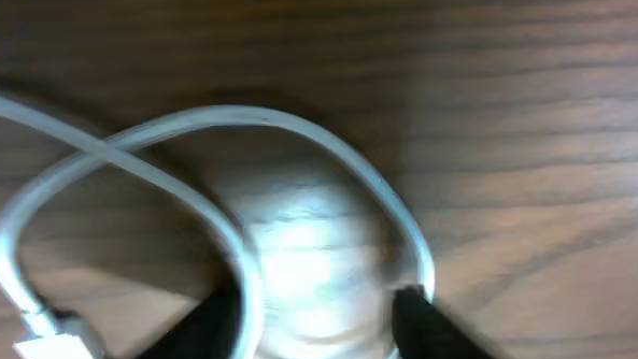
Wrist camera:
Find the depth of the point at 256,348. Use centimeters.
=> Approximately 10.8 centimeters.
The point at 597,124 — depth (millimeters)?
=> Approximately 83 millimeters.
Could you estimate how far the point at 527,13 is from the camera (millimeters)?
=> Approximately 66 millimeters.
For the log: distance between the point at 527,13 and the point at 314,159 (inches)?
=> Approximately 1.9 inches.
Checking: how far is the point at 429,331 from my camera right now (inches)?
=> Approximately 2.7 inches.
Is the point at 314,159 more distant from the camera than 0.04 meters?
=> Yes.
